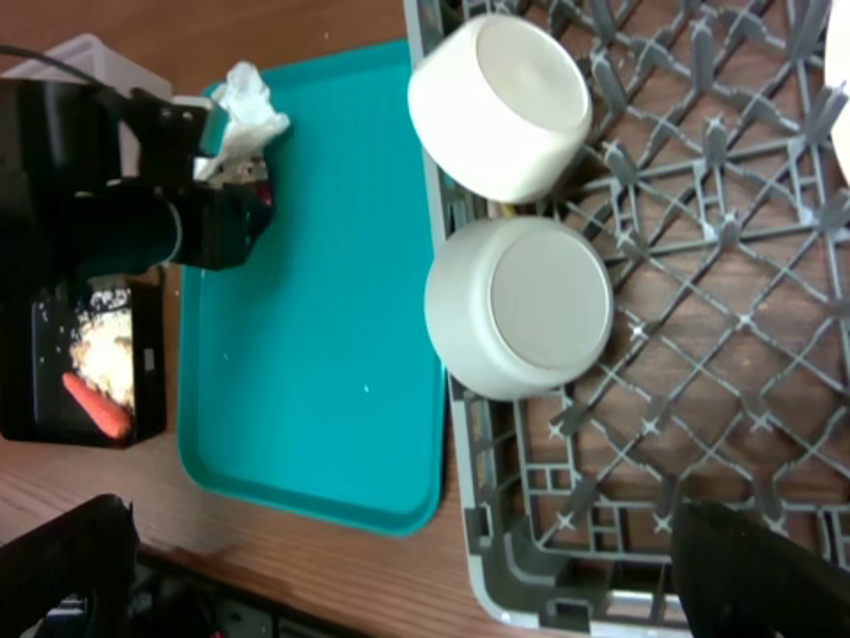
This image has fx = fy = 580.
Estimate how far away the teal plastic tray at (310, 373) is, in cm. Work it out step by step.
True size ≈ 41.4 cm
Opposite edges: (308, 514), (320, 59)
Apparent size = √((320 − 308)² + (514 − 59)²) = 455 px
Distance = focal length × true size / apparent size = 580 × 41.4 / 455 = 52.8 cm
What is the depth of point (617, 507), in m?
0.393
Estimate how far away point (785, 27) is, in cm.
35.4
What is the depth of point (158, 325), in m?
0.631
